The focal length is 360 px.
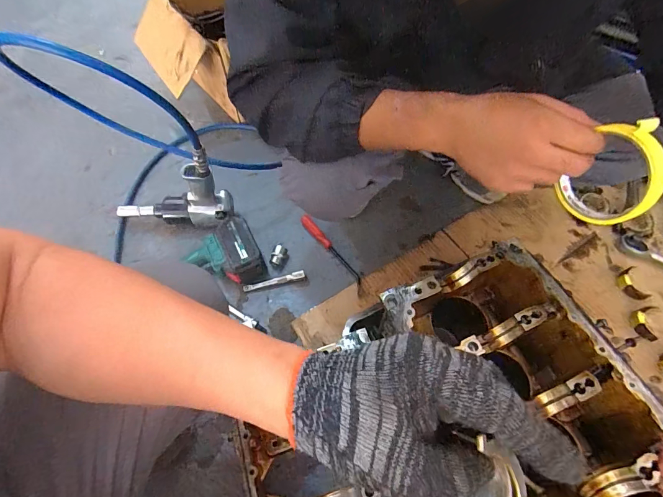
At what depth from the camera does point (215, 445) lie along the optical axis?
0.592 m

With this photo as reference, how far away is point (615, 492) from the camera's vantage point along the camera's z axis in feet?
1.296

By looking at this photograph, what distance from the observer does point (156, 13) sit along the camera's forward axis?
0.841 meters

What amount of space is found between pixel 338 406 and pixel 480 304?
44.8cm

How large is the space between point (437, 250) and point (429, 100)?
45.4cm

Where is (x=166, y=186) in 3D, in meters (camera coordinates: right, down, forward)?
(-0.387, -0.146, 0.852)

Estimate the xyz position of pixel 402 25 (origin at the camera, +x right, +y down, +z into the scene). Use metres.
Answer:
(0.082, -0.257, 0.420)

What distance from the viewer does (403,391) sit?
190 millimetres

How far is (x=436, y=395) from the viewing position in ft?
0.610

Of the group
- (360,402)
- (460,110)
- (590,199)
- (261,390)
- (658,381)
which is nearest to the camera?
(360,402)

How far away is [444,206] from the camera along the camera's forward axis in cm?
84.2

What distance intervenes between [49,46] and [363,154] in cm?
37.4

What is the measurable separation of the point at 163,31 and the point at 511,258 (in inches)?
35.40

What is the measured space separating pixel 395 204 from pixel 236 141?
42.9 centimetres

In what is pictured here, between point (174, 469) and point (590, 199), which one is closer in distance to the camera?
point (174, 469)

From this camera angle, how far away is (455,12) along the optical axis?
0.417 metres

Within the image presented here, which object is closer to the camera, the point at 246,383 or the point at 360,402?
the point at 360,402

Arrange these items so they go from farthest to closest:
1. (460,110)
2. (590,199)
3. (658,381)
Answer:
(590,199) > (658,381) > (460,110)

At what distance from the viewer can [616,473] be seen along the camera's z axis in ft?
1.308

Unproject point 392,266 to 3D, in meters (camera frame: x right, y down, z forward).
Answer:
(0.126, 0.038, 0.757)

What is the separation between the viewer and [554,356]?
485 millimetres

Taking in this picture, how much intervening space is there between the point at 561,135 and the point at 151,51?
38.07 inches

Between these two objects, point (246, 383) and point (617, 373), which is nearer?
point (246, 383)
